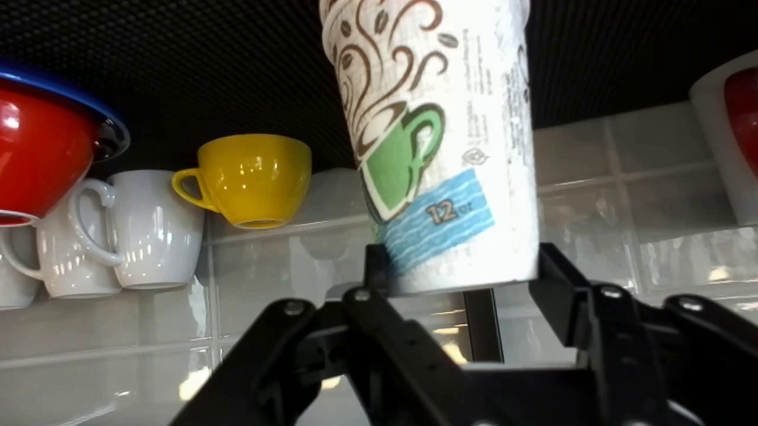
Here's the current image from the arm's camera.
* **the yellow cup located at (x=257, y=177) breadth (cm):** 7.5
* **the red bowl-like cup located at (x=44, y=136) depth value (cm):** 21.3
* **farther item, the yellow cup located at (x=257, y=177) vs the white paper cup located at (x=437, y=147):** yellow cup
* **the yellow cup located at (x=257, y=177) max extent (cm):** 11.5
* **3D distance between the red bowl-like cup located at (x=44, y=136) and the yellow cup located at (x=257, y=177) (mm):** 141
